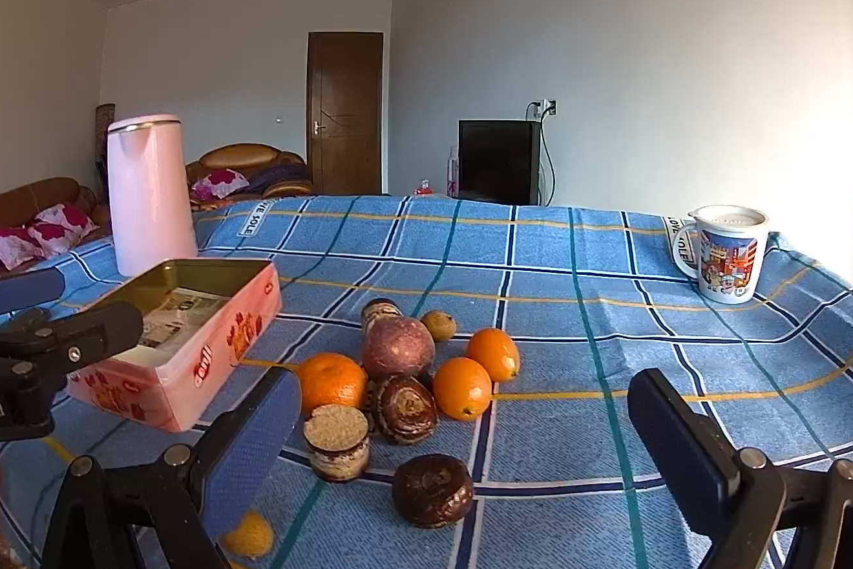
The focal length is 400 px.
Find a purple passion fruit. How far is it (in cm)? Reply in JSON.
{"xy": [397, 347], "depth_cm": 23.6}
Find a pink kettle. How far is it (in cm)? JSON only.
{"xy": [150, 193], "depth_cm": 40.2}
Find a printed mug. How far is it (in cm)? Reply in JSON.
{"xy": [729, 254], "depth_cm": 36.2}
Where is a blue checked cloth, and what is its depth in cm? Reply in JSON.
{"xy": [587, 263], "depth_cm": 47.0}
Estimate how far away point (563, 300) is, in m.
0.39
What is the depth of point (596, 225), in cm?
50.7
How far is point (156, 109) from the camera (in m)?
3.14
